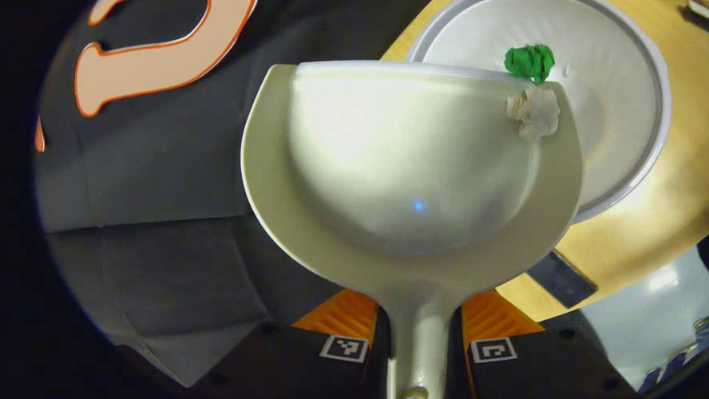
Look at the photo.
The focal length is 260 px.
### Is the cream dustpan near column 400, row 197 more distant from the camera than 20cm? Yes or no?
no

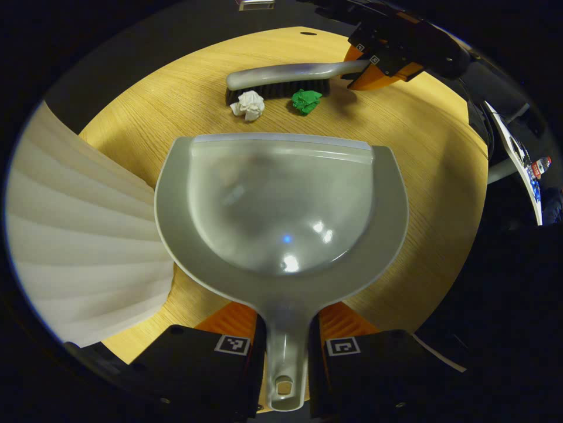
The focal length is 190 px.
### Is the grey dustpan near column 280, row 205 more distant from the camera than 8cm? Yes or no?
yes

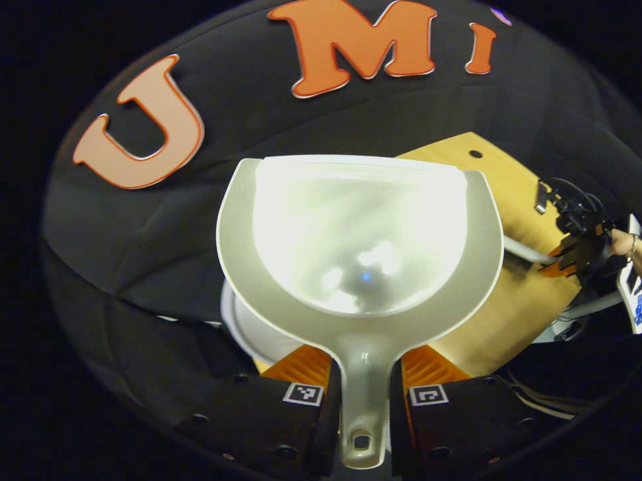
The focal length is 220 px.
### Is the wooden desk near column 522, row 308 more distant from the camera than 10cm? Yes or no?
yes

